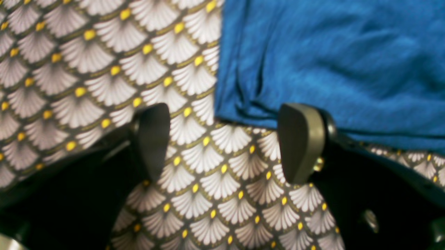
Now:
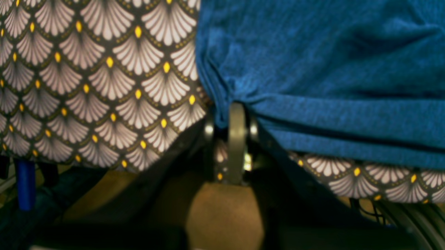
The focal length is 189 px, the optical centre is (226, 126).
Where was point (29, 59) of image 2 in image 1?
out of view
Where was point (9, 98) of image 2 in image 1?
out of view
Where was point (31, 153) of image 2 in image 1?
out of view
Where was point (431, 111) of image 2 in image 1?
out of view
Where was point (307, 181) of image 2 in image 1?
on the gripper
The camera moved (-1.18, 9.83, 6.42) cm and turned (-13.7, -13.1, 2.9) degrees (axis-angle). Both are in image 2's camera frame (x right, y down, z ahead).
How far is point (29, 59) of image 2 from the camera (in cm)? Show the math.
In image 1: out of view, so can't triangulate
Depth by eye ≈ 13.2 cm
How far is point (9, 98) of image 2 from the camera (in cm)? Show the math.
In image 1: out of view, so can't triangulate
Depth by eye ≈ 14.5 cm
